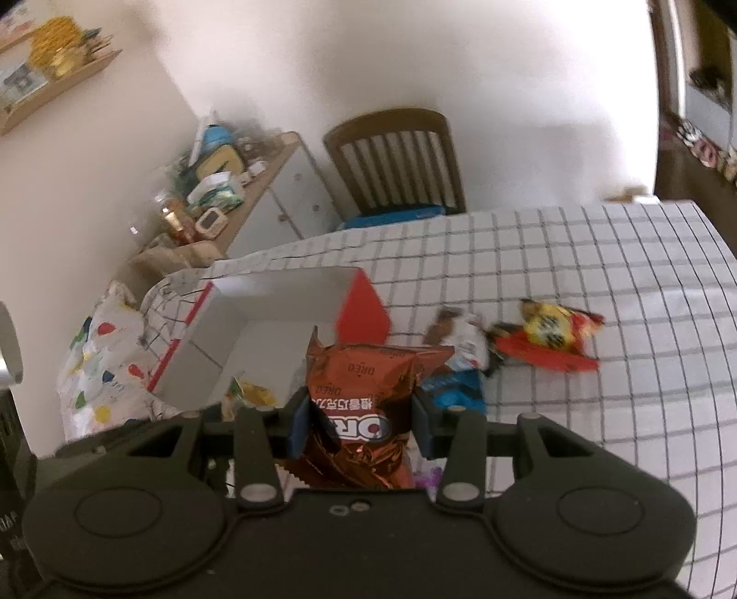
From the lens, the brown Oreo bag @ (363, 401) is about 12.2 cm away.
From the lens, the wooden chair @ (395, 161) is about 106.3 cm away.
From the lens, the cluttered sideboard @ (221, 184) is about 82.6 cm away.
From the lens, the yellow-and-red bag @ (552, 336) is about 28.2 cm away.
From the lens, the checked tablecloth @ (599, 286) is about 35.3 cm away.
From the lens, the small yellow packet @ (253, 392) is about 42.4 cm away.
